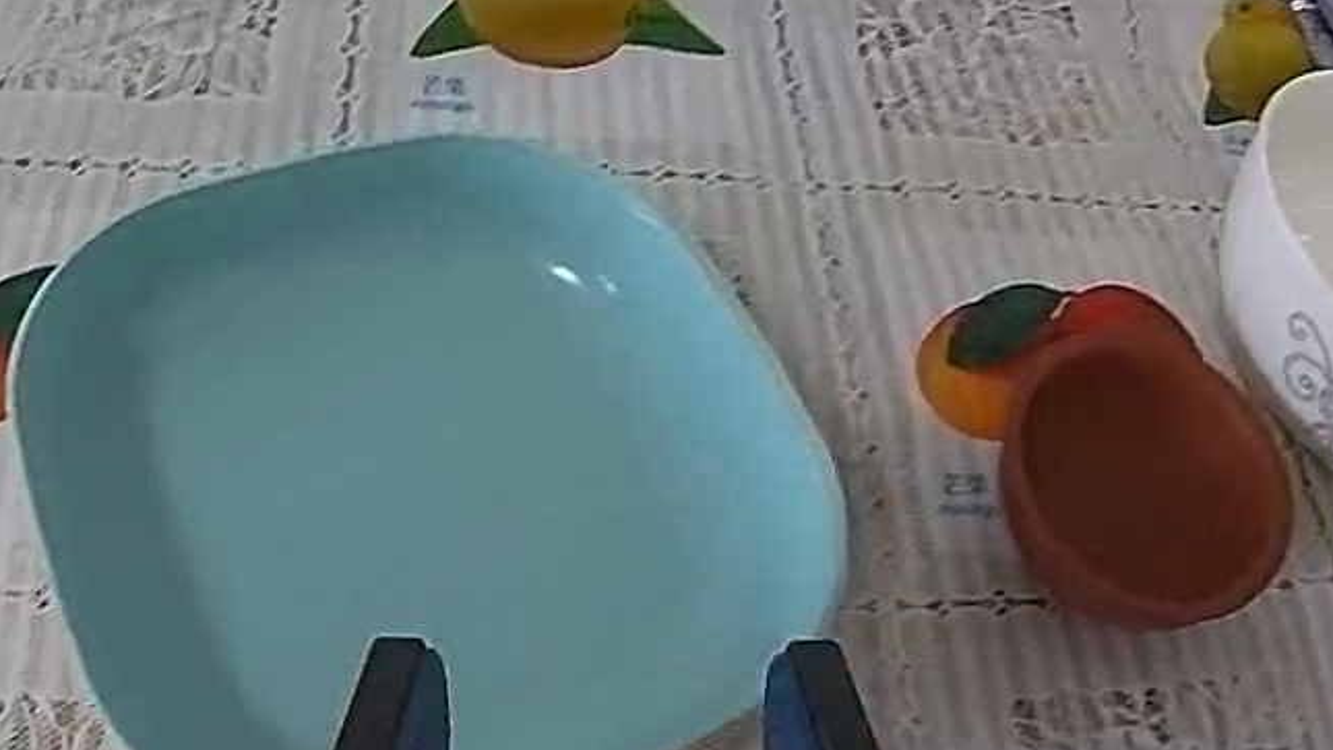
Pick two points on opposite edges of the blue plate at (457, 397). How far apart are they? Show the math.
Actual size: about 14.4 cm
Edge pixels: (64, 605), (780, 367)
Apparent size = sqrt((780 - 64)^2 + (605 - 367)^2) = 755 px
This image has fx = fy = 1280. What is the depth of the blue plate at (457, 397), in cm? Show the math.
Distance = focal length * actual size / apparent size = 1280 * 14.4 / 755 = 24.4 cm
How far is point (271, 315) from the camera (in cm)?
27.2
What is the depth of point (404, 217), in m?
0.280
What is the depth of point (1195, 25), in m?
0.393
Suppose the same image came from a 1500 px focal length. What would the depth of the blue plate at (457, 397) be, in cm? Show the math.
Distance = focal length * actual size / apparent size = 1500 * 14.4 / 755 = 28.6 cm
